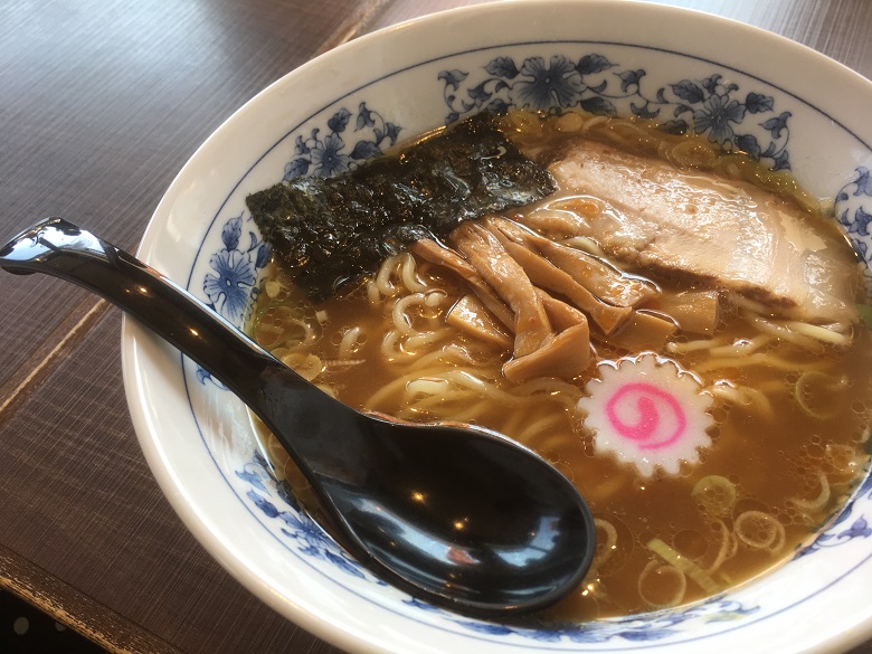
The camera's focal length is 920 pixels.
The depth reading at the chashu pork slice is 10.6 in.
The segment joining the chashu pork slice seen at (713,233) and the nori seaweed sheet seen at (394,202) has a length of 3.7 in.
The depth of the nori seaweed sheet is 10.8 in.
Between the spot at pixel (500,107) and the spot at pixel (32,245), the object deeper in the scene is the spot at pixel (500,107).
